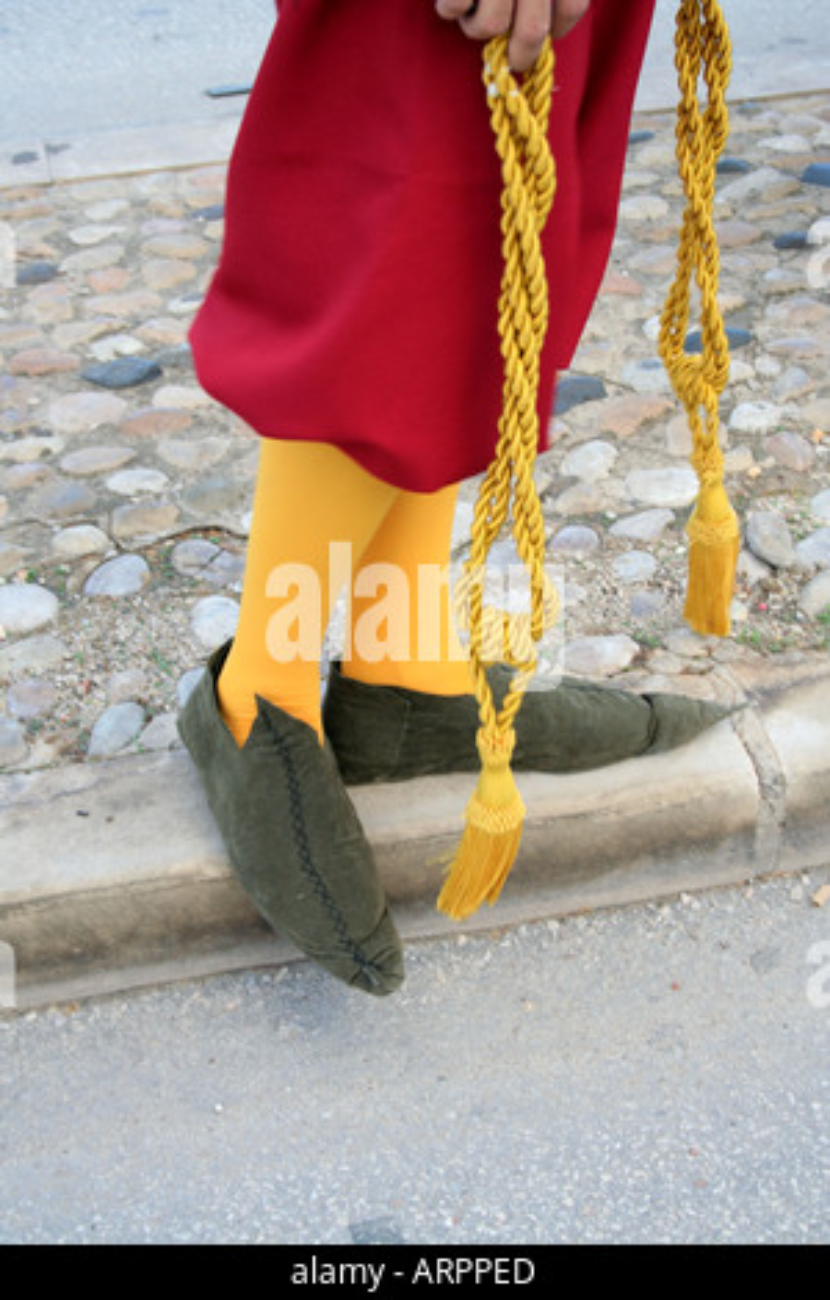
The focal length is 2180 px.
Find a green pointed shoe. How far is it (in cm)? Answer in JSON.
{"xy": [540, 728], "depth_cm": 174.6}
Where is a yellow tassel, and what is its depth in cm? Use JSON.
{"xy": [485, 836], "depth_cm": 152.2}
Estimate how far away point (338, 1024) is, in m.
1.68
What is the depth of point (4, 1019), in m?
1.69
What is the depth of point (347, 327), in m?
1.39
